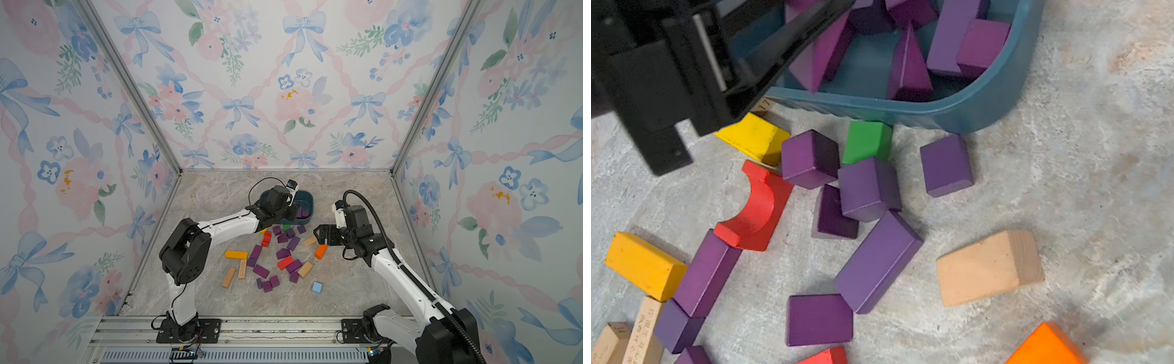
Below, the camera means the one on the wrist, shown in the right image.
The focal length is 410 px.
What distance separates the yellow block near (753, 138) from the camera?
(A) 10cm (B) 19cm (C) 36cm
(C)
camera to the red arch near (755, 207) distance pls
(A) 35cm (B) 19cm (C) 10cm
(A)
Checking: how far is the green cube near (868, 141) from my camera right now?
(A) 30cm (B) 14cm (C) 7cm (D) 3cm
(A)
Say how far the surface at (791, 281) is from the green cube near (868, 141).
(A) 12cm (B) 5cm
(A)
